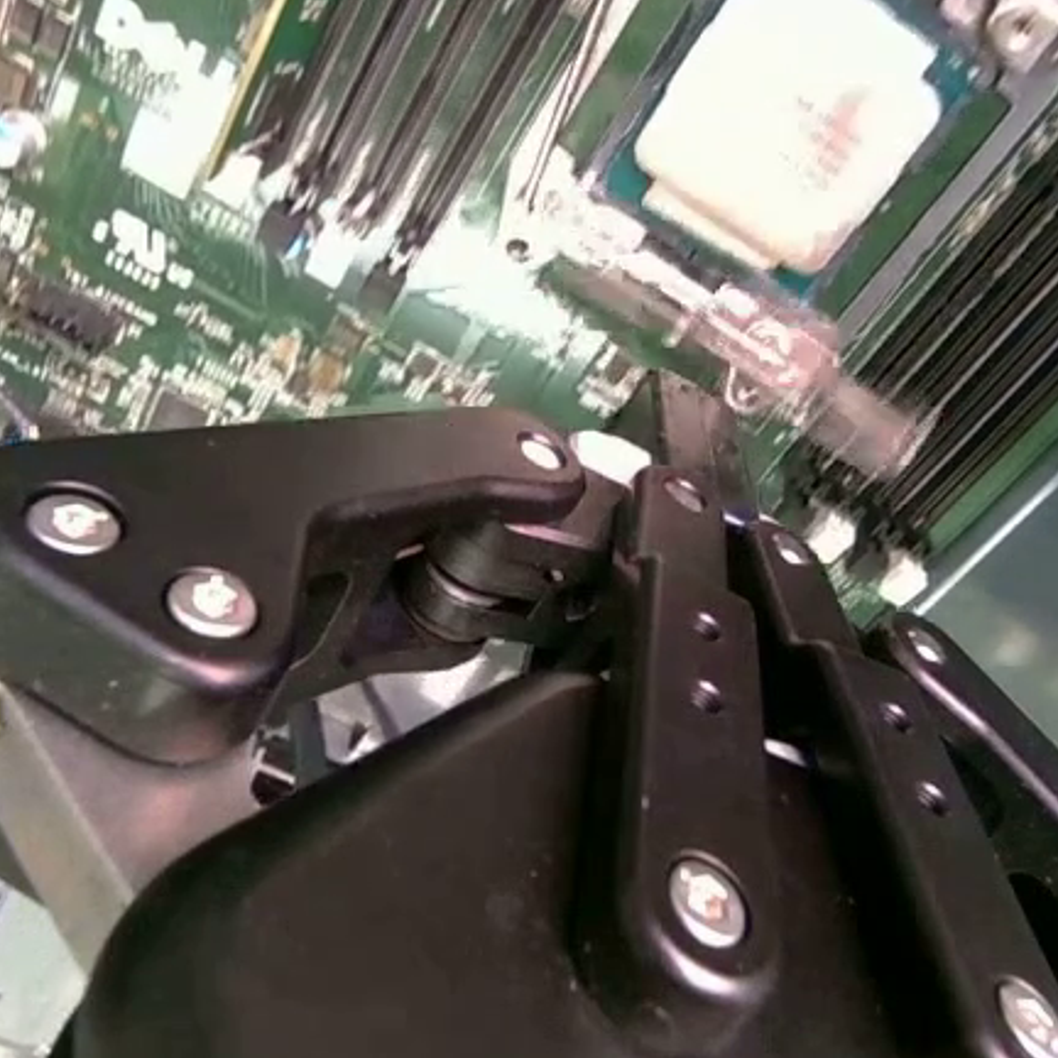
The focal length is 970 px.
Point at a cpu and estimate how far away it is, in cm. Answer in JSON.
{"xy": [811, 101], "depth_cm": 17.0}
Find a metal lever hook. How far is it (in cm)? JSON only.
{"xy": [1020, 11], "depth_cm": 16.4}
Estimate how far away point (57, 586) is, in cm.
6.7
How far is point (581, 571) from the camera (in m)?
0.12
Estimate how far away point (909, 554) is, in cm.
21.3
